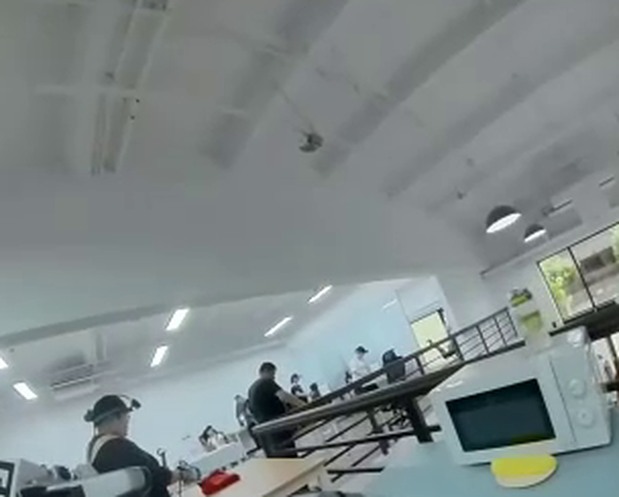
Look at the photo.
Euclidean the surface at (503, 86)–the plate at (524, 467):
4.4m
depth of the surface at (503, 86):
3.4m
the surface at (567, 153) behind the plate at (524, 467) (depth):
4.1m
